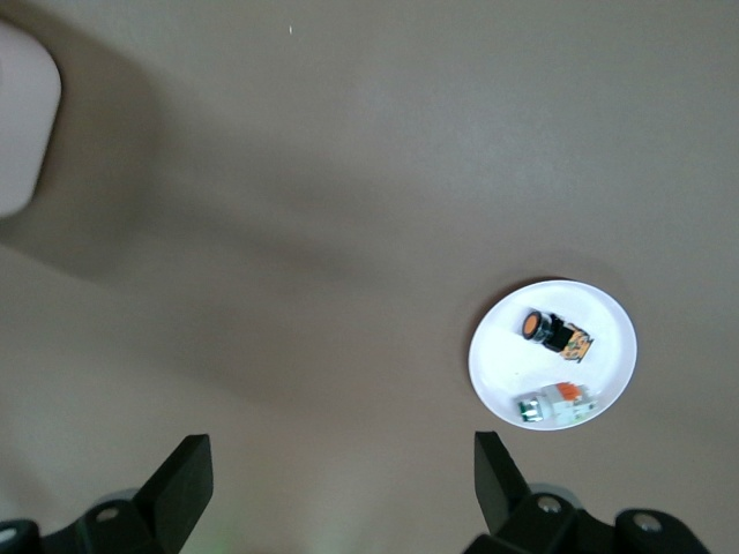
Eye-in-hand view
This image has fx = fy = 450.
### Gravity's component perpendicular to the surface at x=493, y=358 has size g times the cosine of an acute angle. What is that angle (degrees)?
~6°

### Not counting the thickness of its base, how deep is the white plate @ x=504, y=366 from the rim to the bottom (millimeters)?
~14 millimetres

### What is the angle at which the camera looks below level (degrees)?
~75°

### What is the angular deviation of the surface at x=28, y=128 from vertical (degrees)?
~9°

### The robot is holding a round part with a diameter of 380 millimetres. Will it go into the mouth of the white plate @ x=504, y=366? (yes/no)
no

